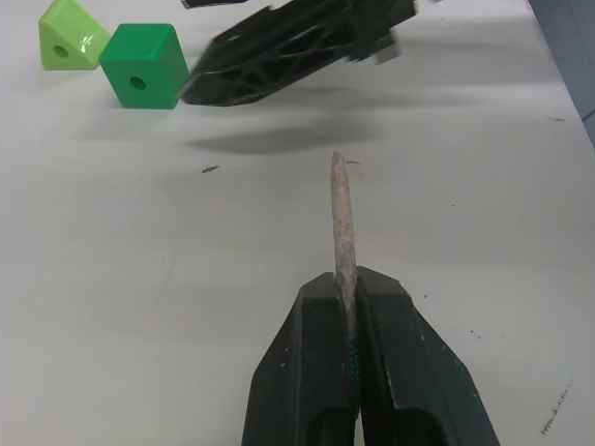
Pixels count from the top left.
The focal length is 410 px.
Can you tell how far the block at pixel column 144, row 63 is from the camera (centimetres)? Round it. Answer in JSON.
=> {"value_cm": 18}
What's the minimum gripper opening that fits around the block at pixel column 144, row 63 (centimetres)? Round it. Answer in JSON.
=> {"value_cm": 4}
